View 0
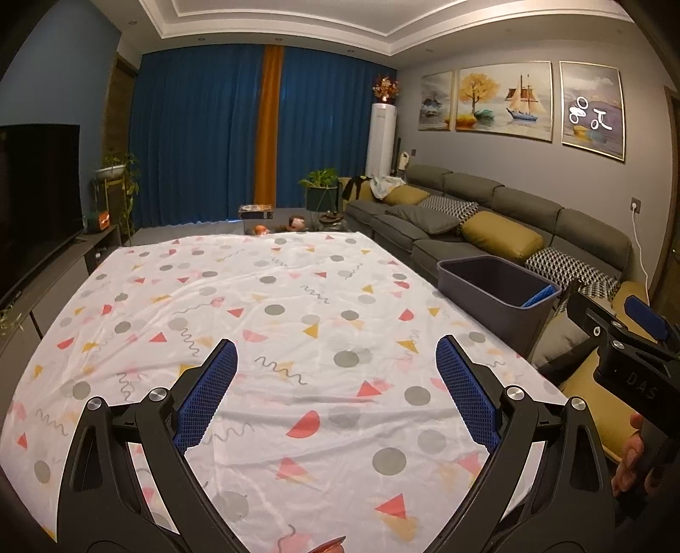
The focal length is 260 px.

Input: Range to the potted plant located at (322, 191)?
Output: ~1.442 m
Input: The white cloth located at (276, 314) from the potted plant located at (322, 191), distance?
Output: ~1.178 m
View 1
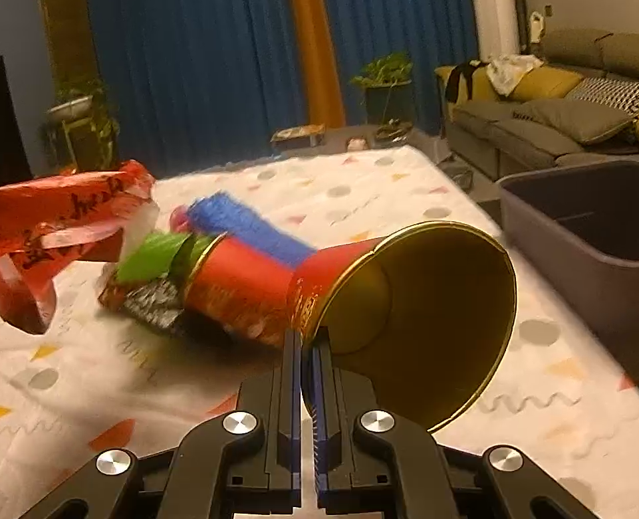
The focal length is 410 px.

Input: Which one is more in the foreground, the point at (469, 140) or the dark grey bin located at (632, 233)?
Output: the dark grey bin located at (632, 233)
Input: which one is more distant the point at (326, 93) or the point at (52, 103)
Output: the point at (326, 93)
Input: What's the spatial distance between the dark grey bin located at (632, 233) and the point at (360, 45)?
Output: ~3.052 m
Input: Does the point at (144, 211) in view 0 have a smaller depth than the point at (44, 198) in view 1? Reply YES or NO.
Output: NO
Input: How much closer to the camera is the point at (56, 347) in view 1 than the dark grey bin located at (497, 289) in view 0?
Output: 0.248 m
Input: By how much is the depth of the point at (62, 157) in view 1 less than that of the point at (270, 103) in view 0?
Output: 0.554 m
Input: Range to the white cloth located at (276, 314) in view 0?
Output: ~0.386 m
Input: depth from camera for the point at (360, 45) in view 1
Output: ~2.953 m
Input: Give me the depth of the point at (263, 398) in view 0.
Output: ~0.242 m
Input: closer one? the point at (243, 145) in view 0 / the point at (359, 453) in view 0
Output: the point at (359, 453) in view 0
